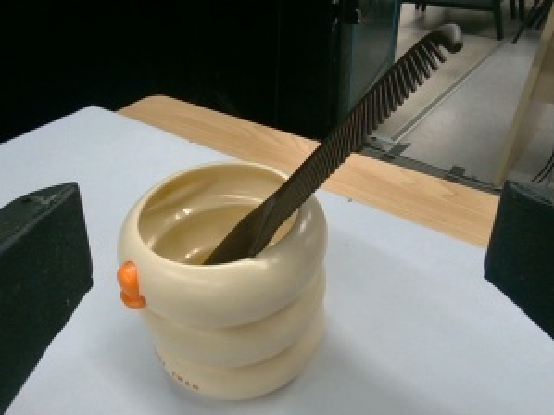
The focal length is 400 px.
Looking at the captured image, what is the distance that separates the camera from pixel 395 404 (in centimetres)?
21.6

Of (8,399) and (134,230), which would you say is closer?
(8,399)

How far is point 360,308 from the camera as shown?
10.47 inches

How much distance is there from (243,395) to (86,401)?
0.302 feet

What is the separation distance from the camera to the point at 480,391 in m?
0.220

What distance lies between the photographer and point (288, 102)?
59.19 inches

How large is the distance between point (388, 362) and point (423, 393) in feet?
0.078

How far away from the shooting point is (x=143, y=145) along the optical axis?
0.449m

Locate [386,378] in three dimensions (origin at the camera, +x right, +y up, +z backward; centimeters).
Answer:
(6.1, -9.5, -22.7)

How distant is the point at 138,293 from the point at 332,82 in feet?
4.805

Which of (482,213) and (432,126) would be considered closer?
(482,213)

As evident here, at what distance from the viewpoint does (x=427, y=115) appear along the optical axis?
2.011 m

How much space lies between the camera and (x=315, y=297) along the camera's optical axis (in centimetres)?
20.3

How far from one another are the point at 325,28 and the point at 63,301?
4.859ft

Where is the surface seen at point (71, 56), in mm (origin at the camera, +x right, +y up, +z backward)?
(-596, 438, -1130)

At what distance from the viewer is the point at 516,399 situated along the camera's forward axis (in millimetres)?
216

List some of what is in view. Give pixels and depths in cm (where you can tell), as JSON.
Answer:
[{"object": "cream cup", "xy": [225, 288], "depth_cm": 16.2}, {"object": "comb", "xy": [349, 128]}]
